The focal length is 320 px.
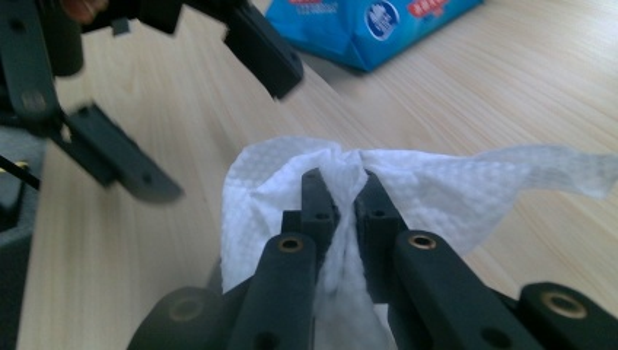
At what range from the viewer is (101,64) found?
1.117 feet

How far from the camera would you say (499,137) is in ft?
0.689

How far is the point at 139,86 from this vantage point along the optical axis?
0.303 meters

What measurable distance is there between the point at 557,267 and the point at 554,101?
5.28 inches

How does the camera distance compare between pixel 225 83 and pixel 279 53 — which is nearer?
pixel 279 53

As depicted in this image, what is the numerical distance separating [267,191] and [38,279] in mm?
178

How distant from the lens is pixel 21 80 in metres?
0.090

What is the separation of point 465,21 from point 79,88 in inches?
15.37

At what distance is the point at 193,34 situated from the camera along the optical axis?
0.362m

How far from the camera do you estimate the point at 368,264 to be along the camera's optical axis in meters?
0.076

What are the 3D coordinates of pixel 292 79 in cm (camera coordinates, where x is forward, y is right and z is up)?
(14.6, -0.8, 4.4)

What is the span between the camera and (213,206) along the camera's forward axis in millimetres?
201

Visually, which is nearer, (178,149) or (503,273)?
(503,273)

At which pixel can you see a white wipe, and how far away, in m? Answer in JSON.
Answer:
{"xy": [451, 190], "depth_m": 0.095}

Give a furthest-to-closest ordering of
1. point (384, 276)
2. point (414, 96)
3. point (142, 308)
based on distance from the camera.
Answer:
1. point (414, 96)
2. point (142, 308)
3. point (384, 276)

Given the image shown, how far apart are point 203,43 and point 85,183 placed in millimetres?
196

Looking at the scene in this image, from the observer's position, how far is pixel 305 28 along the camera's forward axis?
276mm

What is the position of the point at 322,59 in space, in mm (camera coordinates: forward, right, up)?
(296, 13, 108)
